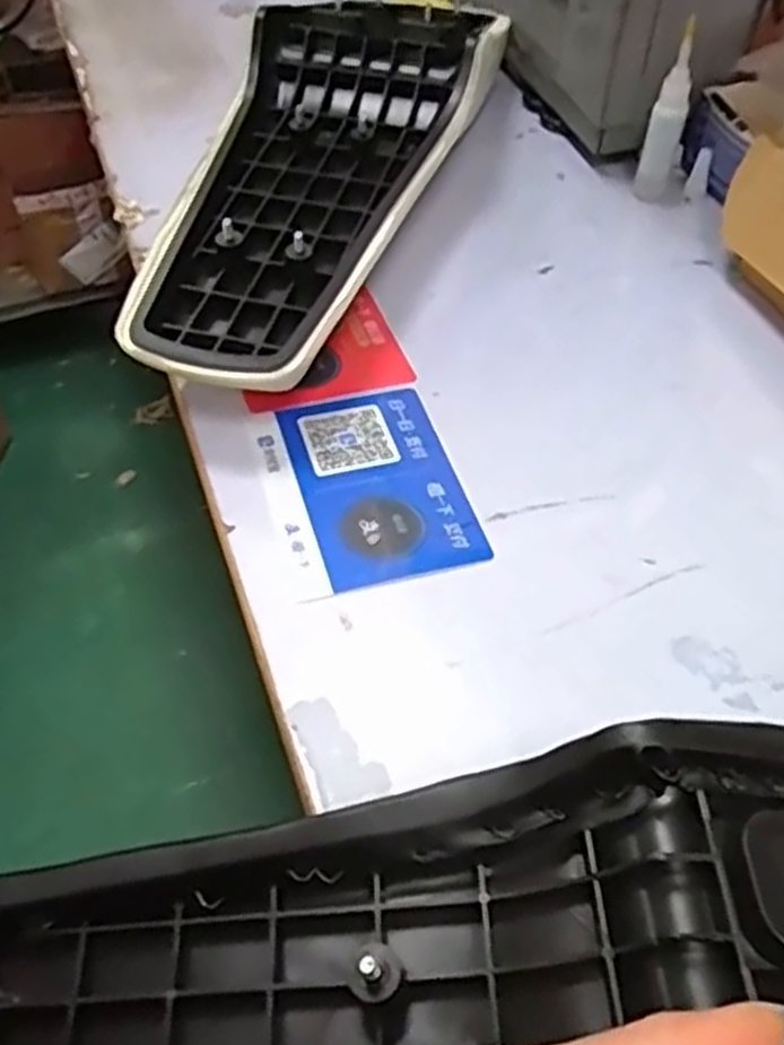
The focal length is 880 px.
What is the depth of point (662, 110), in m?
0.733
